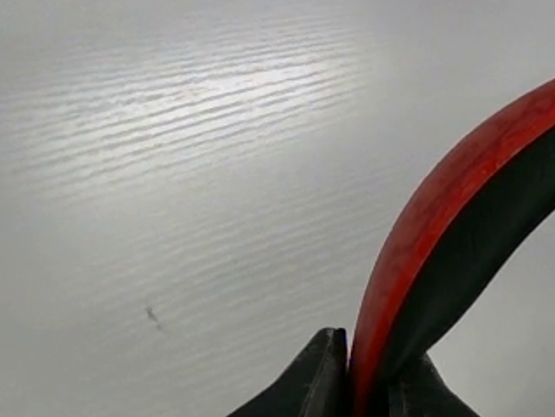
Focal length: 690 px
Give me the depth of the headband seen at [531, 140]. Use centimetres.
~10.5 cm
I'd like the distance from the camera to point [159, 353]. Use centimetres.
~30.6 cm
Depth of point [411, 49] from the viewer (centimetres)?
~37.6 cm
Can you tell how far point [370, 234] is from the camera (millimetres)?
~347 mm
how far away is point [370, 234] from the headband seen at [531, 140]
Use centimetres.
~24.3 cm
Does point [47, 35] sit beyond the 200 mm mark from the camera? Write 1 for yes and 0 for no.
1
